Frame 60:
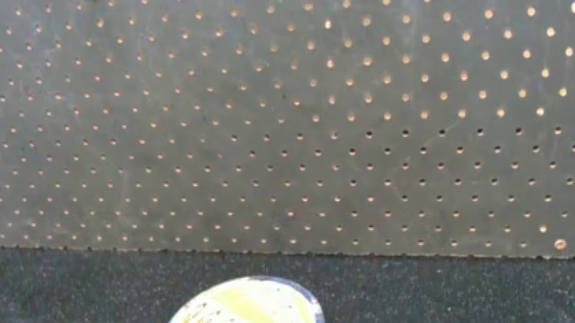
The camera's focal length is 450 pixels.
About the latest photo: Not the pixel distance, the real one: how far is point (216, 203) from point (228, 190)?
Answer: 1.7cm
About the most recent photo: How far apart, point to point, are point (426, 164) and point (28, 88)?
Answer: 31.5cm
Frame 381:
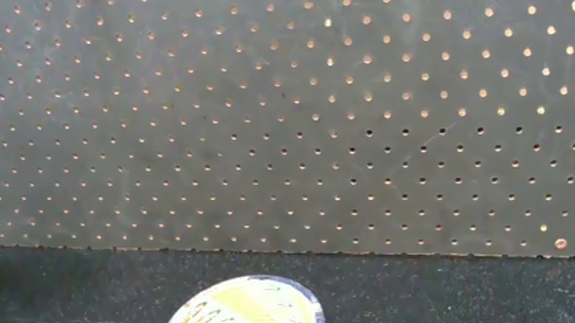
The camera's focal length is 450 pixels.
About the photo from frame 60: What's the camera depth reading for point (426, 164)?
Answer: 32.3cm
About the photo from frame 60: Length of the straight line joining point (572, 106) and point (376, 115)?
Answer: 12.8cm
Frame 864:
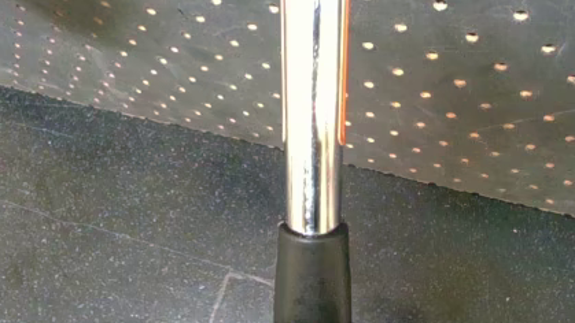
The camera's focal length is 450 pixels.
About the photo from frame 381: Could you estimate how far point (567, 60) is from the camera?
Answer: 28.0cm
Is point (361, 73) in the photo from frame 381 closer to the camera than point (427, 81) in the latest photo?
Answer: no
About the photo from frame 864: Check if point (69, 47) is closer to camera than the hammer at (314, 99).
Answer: no
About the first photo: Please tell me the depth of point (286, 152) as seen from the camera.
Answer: 34.3cm
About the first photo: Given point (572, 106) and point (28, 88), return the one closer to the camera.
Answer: point (572, 106)
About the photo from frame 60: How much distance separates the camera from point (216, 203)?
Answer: 37.2cm
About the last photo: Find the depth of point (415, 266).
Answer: 25.6cm
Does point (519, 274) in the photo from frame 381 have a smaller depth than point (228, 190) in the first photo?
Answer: yes
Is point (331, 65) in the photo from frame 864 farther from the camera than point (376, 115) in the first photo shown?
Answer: no
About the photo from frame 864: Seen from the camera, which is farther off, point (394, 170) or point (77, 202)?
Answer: point (77, 202)
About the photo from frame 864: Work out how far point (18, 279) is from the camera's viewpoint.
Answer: 31.5cm
